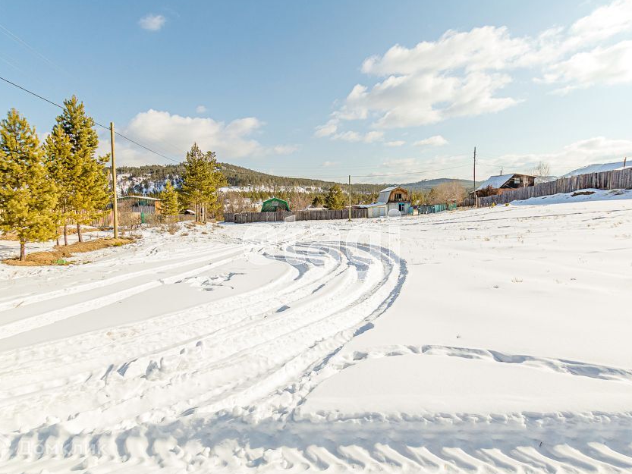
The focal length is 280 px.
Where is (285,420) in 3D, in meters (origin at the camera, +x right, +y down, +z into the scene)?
(-0.27, 1.67, 2.59)

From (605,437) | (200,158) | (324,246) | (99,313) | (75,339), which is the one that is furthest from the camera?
(200,158)

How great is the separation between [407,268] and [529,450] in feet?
21.9

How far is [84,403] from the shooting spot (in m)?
3.02

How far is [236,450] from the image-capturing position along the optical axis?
7.73 ft

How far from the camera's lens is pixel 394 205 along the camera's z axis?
61.5m

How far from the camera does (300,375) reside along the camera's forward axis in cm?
331

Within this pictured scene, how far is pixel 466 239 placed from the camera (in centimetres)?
1339

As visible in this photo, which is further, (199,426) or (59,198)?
(59,198)

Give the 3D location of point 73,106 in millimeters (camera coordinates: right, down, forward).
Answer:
(-17270, -9339, 20744)

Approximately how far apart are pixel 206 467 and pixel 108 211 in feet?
83.0

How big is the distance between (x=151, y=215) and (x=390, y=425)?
4188 centimetres

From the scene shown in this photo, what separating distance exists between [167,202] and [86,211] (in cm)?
2028

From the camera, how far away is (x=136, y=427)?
2667mm

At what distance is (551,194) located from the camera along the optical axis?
2866cm

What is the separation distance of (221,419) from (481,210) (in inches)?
1256

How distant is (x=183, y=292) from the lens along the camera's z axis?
6.94m

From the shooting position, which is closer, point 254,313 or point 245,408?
point 245,408

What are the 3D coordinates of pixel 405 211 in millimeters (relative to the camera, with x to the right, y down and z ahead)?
(17798, -4890, 55402)

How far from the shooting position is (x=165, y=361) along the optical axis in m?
3.67

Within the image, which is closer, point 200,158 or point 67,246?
point 67,246

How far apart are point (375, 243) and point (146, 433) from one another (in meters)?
12.4

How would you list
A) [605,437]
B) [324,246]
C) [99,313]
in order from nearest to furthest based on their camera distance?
[605,437] < [99,313] < [324,246]
